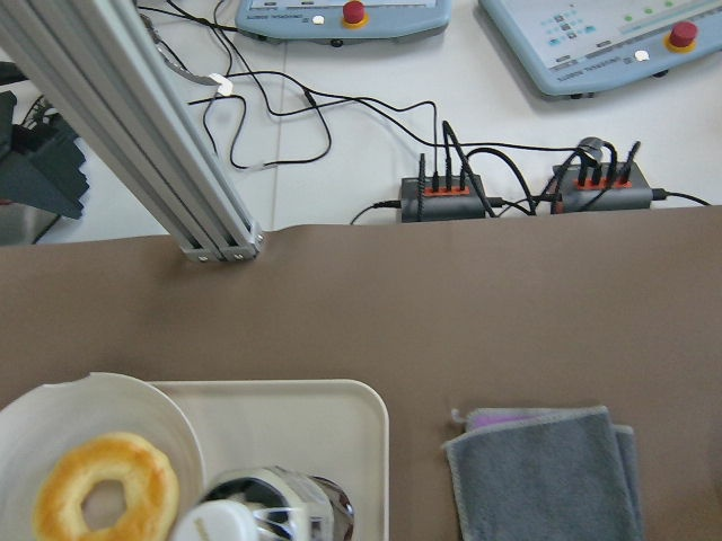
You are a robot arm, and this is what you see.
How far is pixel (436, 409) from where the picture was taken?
Approximately 416 millimetres.

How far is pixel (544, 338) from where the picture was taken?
Approximately 431 millimetres.

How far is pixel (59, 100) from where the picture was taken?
Approximately 287 millimetres.

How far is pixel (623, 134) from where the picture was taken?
Approximately 619 millimetres.

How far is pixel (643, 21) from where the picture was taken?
Approximately 652 millimetres.

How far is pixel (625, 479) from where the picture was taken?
Approximately 375 millimetres.

